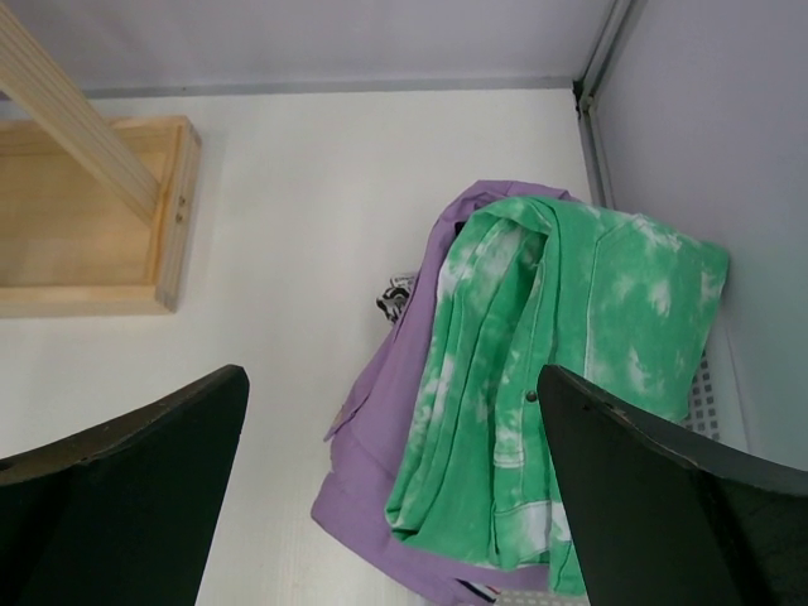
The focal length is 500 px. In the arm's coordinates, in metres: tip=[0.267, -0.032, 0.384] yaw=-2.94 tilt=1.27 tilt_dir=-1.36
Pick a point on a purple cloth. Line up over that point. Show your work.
Purple cloth: at (369, 432)
Going straight down, the gripper lands at: (400, 457)
Error right in the picture ≈ -0.023 m
Error up in the picture ≈ 0.018 m
Picture right, in the arm's axes = (cos(yaw), sin(yaw)) = (cos(-2.94), sin(-2.94)) = (-0.980, -0.200)
Picture up, in the arm's axes = (-sin(yaw), cos(yaw)) = (0.200, -0.980)
Move = error right · picture right + error up · picture up = -0.023 · (-0.980, -0.200) + 0.018 · (0.200, -0.980) = (0.026, -0.013) m
Target = tip + move = (0.267, -0.032) + (0.026, -0.013) = (0.293, -0.045) m
Distance to move = √(0.026² + (-0.013)²) = 0.029 m
Lined up before the move (within 0.02 m)? 0.029 ≥ 0.02, so no
